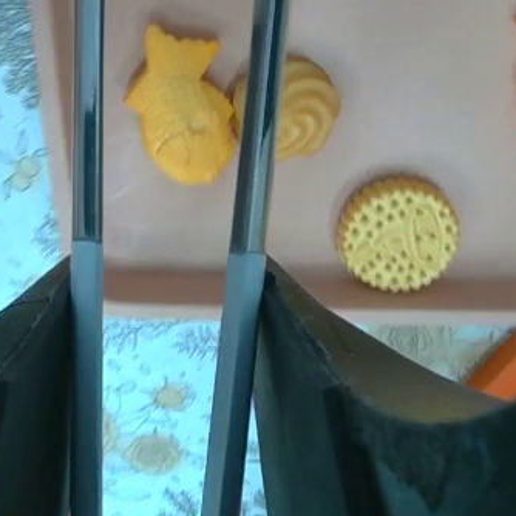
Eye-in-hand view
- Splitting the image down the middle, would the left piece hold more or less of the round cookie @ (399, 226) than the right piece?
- Less
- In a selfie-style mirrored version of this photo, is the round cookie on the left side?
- Yes
